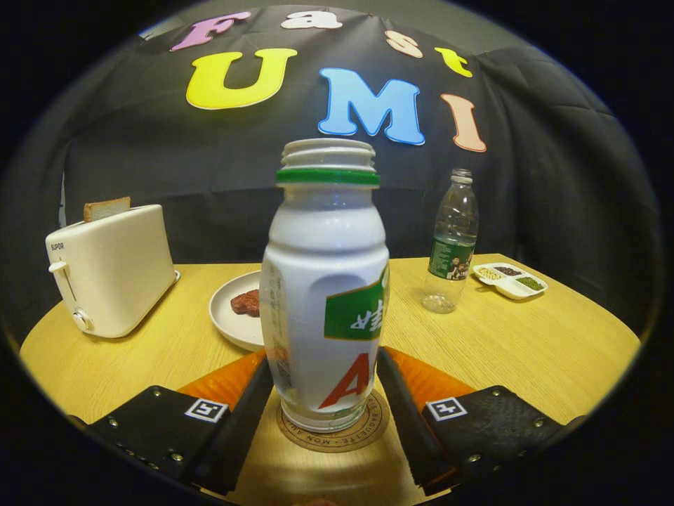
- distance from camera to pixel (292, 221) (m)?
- 0.080 m
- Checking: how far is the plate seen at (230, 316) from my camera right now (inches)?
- 10.5 in
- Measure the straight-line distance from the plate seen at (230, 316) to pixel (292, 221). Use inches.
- 9.8 in
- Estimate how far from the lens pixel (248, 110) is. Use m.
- 0.443 m
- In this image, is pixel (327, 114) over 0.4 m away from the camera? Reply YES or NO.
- YES
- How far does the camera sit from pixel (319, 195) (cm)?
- 7.8 cm
